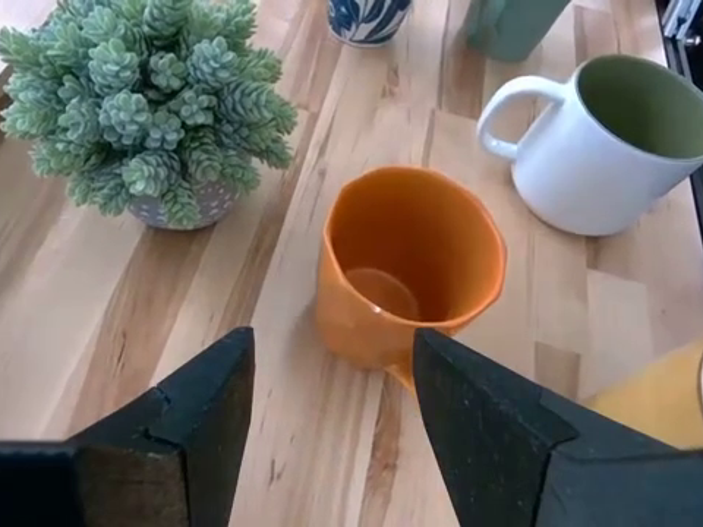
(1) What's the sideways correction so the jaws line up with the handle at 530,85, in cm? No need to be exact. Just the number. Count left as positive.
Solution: -14
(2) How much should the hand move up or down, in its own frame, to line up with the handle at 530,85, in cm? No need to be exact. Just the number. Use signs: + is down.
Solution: -6
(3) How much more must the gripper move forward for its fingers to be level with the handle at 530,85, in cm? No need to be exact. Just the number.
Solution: 24
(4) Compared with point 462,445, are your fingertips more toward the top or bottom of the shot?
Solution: top
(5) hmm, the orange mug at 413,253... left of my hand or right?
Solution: right
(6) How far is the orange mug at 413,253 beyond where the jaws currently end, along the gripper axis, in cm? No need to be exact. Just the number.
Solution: 18
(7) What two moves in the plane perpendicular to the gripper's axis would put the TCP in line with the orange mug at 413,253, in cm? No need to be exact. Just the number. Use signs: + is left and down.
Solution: [-6, 4]
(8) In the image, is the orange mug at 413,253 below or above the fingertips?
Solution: above
